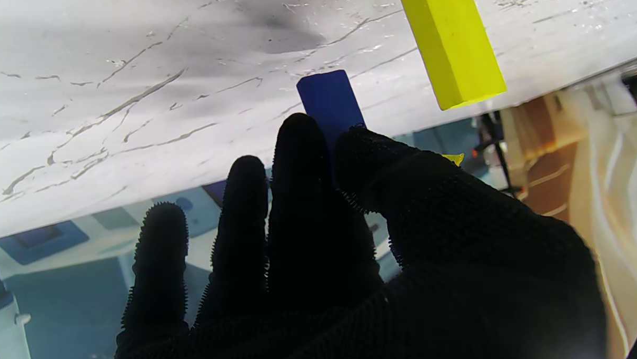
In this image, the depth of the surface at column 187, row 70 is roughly 9.7 cm.
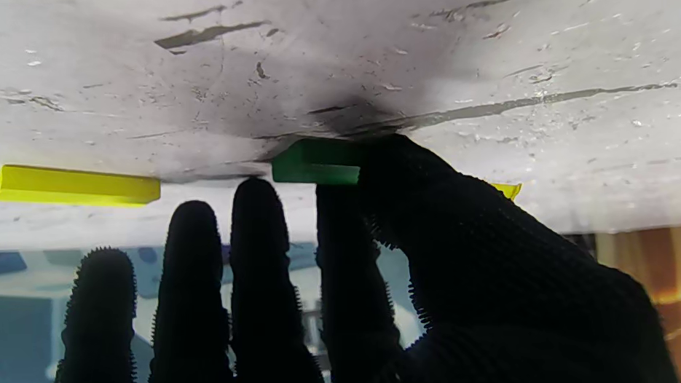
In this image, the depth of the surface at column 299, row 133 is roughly 8.4 cm.
